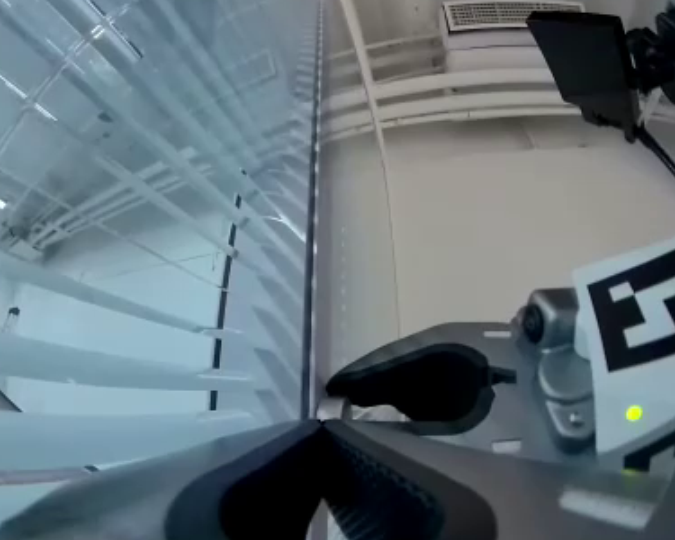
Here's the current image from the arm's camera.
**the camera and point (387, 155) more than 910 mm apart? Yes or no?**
Yes

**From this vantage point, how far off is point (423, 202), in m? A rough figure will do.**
1.85 m.

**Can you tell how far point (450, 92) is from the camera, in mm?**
About 1620 mm.

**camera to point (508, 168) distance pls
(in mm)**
Point (508, 168) sits about 1791 mm away.

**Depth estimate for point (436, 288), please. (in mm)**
Estimated at 1606 mm.

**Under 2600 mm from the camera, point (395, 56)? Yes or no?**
Yes

